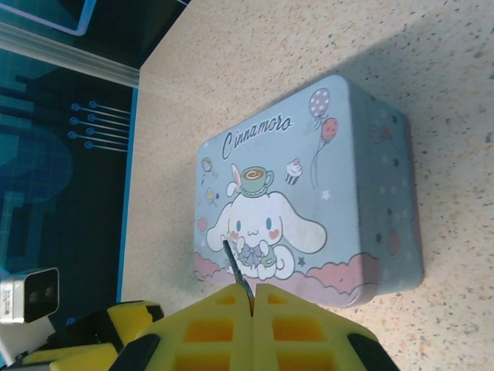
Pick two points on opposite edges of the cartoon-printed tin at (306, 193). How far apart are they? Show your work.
Physical size ≈ 18.2 cm
Edge pixels: (195, 204), (413, 183)
Size in the image = √((413 - 195)² + (204 - 183)²) = 219 px
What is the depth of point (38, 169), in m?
0.70
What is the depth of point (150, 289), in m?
0.56
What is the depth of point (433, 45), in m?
0.20
